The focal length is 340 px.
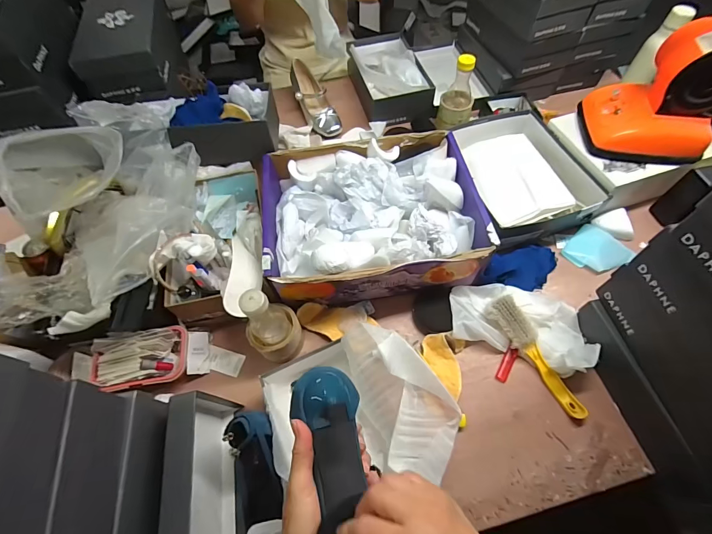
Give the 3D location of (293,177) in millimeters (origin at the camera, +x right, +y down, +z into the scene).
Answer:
(-131, -188, 723)

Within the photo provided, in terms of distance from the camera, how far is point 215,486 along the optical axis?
53.0cm

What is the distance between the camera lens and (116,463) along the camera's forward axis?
408 mm

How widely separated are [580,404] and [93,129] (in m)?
0.92

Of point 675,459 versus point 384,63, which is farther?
point 384,63

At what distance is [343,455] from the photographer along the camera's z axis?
1.064 feet

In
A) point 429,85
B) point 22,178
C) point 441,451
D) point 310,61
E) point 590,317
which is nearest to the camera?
point 441,451

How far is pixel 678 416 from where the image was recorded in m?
0.48

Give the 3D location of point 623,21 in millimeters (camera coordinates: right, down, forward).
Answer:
(653, -602, 842)

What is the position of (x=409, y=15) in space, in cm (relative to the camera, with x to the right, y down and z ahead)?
(32.4, -153.1, 208.9)

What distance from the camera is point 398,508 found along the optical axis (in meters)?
0.26

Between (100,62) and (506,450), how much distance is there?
105.7cm

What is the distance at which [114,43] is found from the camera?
71.7cm

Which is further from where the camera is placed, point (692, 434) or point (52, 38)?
point (52, 38)

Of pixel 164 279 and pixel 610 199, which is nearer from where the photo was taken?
pixel 164 279

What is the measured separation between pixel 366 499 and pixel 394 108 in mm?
897

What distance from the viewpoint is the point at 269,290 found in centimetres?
60.2

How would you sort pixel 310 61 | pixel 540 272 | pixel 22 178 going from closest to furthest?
pixel 22 178 < pixel 540 272 < pixel 310 61

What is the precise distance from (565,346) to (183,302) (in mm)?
694

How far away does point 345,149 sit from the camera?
735mm

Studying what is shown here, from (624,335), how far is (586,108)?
50.2 cm

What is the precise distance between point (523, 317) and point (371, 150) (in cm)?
44.1

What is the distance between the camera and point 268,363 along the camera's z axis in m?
0.65
